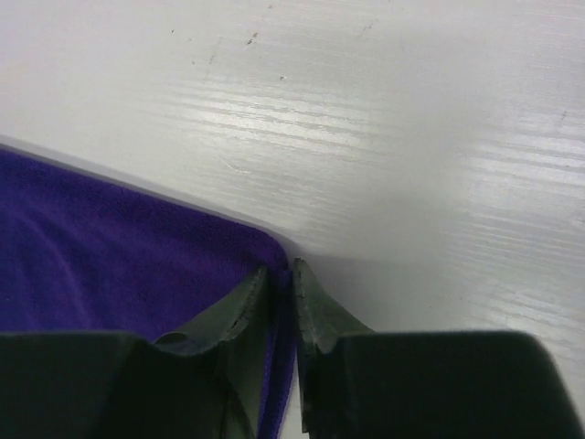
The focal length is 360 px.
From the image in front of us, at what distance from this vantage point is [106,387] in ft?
0.102

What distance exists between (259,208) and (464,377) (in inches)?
4.99

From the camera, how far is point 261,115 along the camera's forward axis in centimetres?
14.3

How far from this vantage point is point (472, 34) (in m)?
0.114

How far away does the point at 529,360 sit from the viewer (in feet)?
0.106

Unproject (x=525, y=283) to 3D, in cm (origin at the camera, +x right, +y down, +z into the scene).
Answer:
(8.0, 2.1, 12.4)

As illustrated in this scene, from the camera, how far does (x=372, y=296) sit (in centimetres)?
14.4

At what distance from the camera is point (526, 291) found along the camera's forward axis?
0.125 meters

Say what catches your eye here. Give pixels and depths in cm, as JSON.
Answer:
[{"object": "purple towel", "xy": [119, 229], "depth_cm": 17.2}]

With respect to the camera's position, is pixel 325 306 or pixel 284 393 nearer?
pixel 325 306

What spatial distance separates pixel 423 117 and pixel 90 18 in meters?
0.152

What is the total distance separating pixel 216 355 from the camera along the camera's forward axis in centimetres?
5.7

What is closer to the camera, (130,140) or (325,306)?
(325,306)

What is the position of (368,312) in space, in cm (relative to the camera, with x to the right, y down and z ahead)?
(3.0, 3.6, 14.6)

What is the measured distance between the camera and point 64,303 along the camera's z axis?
0.660 ft

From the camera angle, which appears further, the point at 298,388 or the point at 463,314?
the point at 298,388

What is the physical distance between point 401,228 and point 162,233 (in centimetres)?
10.5

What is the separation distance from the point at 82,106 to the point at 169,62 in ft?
0.182
